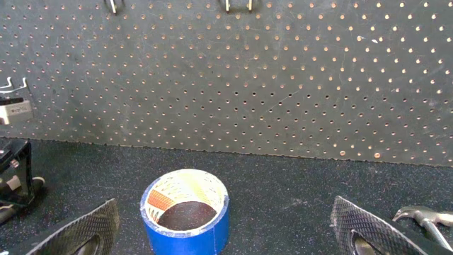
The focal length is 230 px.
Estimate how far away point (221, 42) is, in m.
0.308
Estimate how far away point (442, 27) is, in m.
0.269
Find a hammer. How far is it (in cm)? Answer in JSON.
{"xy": [427, 217], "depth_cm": 25.7}
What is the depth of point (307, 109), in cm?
33.3
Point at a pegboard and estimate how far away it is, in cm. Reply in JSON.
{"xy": [308, 78], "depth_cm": 31.4}
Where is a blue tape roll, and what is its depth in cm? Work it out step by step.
Location: (203, 240)
Edge pixels: (141, 212), (228, 212)
Span in the image = 228 - 141 = 87 px
Real span ≈ 8.5 cm
Distance = focal length × real span / span in the image = 230 × 8.5 / 87 = 22.5 cm
